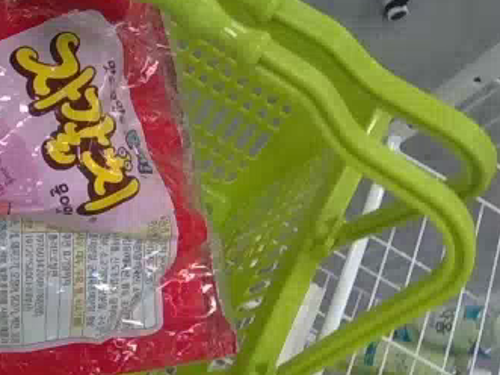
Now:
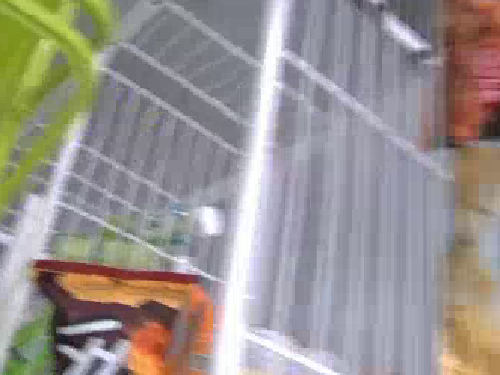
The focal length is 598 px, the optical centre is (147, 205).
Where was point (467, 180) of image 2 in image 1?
out of view
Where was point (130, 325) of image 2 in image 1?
out of view
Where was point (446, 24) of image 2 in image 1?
out of view
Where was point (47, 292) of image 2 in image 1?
out of view
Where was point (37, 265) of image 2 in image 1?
out of view
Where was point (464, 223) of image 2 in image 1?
out of view
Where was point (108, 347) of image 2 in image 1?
out of view
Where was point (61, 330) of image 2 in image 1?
out of view
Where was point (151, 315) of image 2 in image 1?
out of view
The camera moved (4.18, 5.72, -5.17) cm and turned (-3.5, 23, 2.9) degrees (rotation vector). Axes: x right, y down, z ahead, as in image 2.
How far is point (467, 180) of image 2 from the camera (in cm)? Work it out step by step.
Match in image 1: out of view, so can't triangulate
Estimated depth ≈ 36.9 cm
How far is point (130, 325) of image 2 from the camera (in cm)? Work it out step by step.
Match in image 1: out of view, so can't triangulate
Estimated depth ≈ 44.9 cm
